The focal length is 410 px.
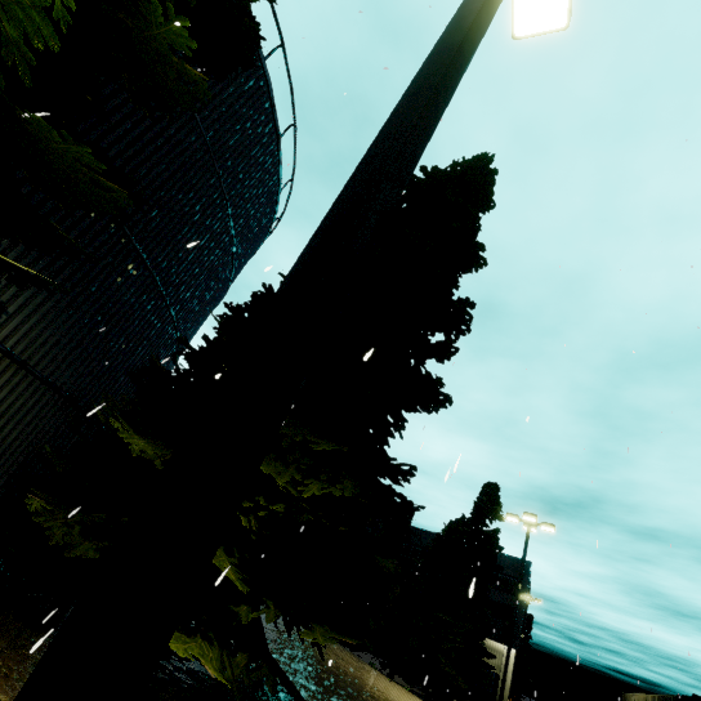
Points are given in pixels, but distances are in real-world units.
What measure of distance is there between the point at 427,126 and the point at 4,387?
8170 mm

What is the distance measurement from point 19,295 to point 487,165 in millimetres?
13971

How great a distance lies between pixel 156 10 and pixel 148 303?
22.6ft

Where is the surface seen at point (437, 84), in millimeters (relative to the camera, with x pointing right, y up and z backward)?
(469, 1406, -2253)

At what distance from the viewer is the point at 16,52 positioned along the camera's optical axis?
3.03 meters

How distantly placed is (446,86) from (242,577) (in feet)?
22.5

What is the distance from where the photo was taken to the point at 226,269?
13305mm

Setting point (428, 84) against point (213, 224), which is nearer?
point (428, 84)

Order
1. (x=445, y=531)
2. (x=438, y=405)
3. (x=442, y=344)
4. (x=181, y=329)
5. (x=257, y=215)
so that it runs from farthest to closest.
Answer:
(x=445, y=531) → (x=257, y=215) → (x=181, y=329) → (x=442, y=344) → (x=438, y=405)

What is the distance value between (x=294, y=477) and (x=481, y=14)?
7.29 metres

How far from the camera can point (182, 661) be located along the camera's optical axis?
8.06 metres

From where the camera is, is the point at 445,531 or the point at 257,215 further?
the point at 445,531

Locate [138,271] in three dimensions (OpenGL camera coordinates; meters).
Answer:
(-4.52, 1.68, -9.28)

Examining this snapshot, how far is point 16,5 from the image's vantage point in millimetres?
2867

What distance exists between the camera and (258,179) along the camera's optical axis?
502 inches

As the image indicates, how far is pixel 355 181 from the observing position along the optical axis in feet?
6.12

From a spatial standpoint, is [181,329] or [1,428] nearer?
[1,428]

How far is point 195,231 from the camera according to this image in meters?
10.6

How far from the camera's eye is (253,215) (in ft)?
43.8

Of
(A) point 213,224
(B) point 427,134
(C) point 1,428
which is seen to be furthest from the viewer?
(A) point 213,224

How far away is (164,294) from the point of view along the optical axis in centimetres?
1027

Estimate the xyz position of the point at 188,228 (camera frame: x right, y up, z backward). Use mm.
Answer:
(-3856, 2902, -10383)

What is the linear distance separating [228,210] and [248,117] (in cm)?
238
